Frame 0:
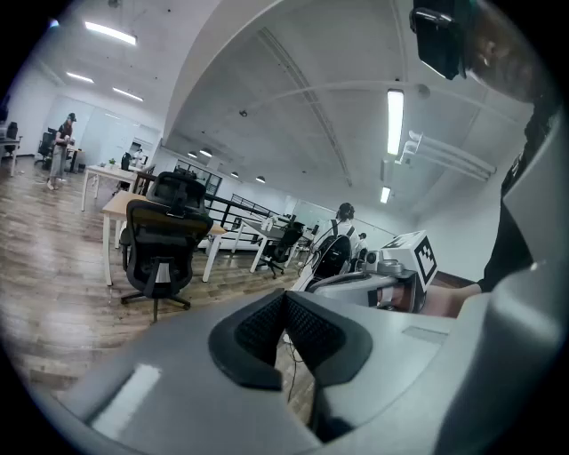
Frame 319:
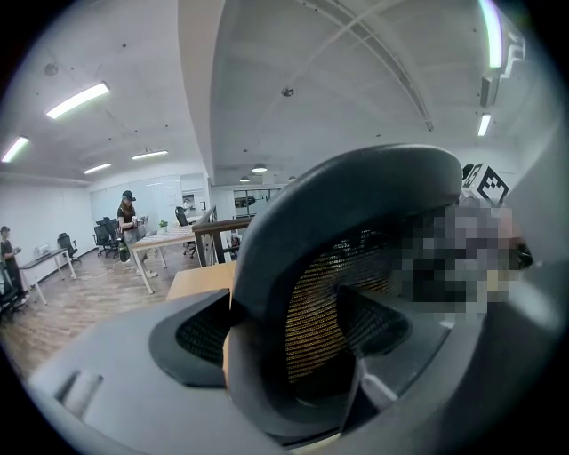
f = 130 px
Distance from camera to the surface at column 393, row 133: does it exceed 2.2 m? Yes
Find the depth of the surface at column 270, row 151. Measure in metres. 5.62 m
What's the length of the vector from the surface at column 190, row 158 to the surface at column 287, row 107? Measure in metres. 3.96 m
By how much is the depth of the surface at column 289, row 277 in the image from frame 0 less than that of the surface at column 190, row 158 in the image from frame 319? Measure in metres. 1.37 m
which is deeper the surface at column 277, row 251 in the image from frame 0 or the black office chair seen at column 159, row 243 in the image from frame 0 The surface at column 277, row 251 in the image from frame 0
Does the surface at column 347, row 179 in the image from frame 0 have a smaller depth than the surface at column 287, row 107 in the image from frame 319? No
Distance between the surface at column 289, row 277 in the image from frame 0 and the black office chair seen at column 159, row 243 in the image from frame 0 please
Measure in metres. 2.58 m
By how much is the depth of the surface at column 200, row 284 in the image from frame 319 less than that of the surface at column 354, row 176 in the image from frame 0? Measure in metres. 3.93 m
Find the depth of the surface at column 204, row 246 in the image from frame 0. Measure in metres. 2.40 m
